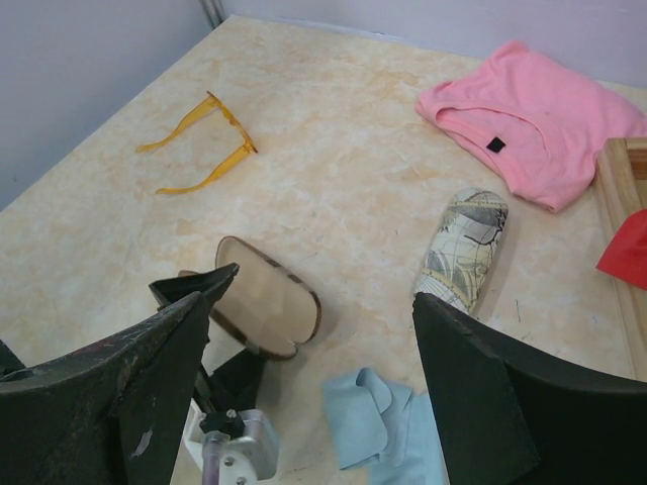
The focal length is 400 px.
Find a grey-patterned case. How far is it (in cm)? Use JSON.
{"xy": [460, 248], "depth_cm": 39.1}
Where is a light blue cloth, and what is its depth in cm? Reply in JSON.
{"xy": [379, 419], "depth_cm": 34.0}
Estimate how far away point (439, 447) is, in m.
0.328
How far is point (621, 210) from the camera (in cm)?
37.2
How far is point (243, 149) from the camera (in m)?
0.587
